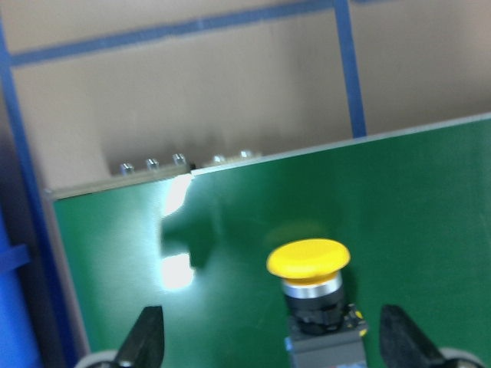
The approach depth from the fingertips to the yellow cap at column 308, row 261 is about 2.3 cm.
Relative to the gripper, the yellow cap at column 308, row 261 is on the right.
